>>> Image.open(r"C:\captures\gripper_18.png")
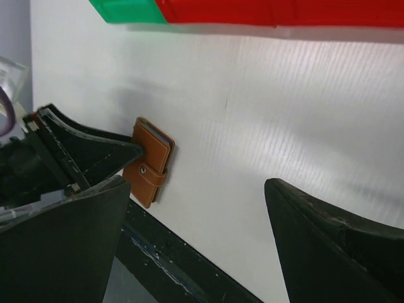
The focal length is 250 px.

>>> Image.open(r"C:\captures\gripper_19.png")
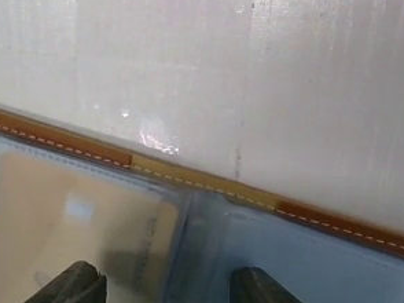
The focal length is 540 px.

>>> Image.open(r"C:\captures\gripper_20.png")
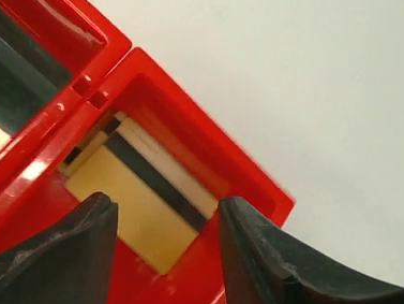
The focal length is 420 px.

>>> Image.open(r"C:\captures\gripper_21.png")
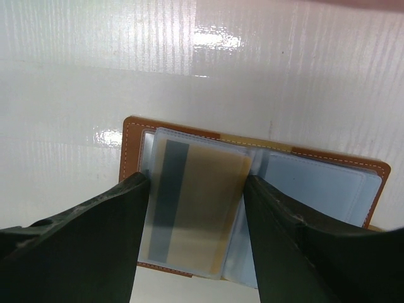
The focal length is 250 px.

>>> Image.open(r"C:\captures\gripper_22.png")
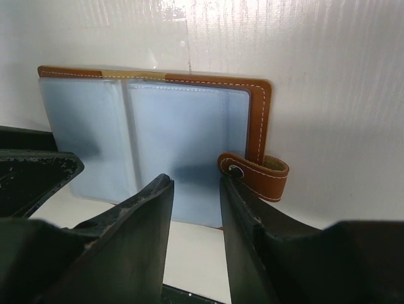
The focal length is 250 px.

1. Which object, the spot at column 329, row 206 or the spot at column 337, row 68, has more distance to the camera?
the spot at column 329, row 206
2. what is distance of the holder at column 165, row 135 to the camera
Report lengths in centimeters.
15 centimeters
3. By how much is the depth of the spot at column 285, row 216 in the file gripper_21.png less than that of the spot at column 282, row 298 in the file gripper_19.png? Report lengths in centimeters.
3 centimeters
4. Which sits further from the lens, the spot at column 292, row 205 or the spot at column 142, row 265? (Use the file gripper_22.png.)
the spot at column 292, row 205
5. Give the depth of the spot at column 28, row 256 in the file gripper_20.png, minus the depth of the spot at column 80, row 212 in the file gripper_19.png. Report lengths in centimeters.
-7 centimeters
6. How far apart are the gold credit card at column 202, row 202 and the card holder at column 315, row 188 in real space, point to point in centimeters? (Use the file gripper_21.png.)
7 centimeters
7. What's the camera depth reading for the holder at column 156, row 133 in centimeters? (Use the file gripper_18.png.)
32 centimeters
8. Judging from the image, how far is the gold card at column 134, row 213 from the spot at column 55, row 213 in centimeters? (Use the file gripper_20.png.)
5 centimeters
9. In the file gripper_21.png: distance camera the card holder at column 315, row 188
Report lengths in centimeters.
14 centimeters
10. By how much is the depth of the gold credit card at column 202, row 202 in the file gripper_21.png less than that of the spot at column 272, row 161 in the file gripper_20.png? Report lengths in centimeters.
17 centimeters
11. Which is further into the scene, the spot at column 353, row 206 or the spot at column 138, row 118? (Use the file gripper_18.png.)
the spot at column 138, row 118
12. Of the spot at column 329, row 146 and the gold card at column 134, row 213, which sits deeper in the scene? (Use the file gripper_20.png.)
the spot at column 329, row 146
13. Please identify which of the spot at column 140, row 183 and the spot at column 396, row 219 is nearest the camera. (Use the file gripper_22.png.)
the spot at column 396, row 219
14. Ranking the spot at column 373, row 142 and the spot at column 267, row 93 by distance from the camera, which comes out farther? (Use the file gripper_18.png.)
the spot at column 267, row 93
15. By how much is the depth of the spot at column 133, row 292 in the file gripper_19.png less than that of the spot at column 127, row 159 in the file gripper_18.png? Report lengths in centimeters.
15 centimeters
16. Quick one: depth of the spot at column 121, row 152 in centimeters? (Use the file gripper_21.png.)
16 centimeters
